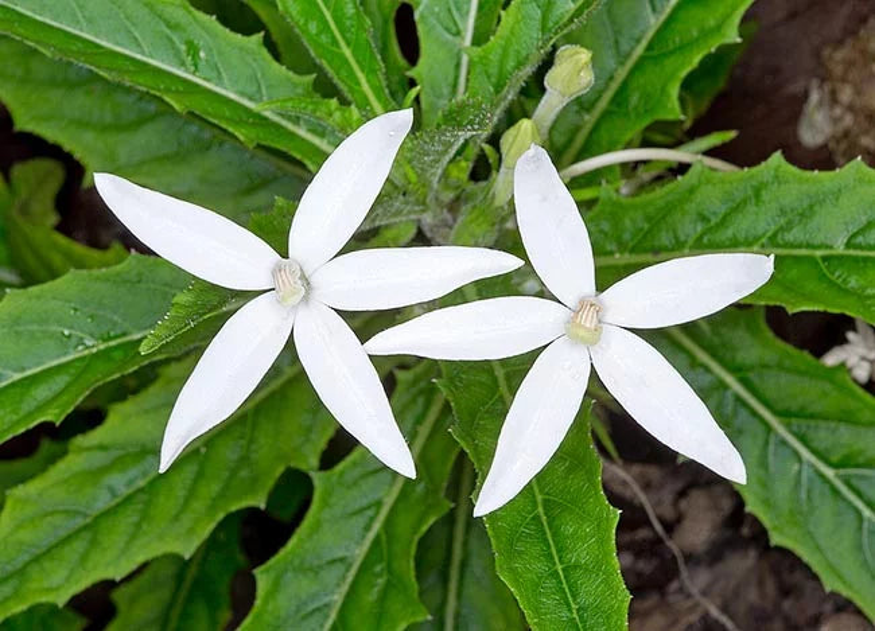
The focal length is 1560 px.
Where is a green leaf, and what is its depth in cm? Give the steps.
Position in the image: (194, 314)
Edges: (140, 345), (249, 292)
Apparent size = √((249 - 140)² + (345 - 292)²) = 121 px
Physical size ≈ 1.5 cm
Depth = focal length · physical size / apparent size = 1560 · 1.5 / 121 = 19.3 cm
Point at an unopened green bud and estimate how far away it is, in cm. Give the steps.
Position in the image: (512, 155)
Edges: (494, 205), (528, 119)
Apparent size = √((528 - 494)² + (205 - 119)²) = 92 px
Physical size ≈ 1.3 cm
Depth = focal length · physical size / apparent size = 1560 · 1.3 / 92 = 22.0 cm
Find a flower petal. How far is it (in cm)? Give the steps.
Position in the image: (404, 276)
Edges: (312, 287), (520, 260)
Apparent size = √((520 - 312)² + (287 - 260)²) = 210 px
Physical size ≈ 2.6 cm
Depth = focal length · physical size / apparent size = 1560 · 2.6 / 210 = 19.3 cm
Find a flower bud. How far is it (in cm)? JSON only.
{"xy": [571, 71], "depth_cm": 21.5}
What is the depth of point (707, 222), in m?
0.234
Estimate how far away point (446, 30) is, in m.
0.244
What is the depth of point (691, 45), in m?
0.245
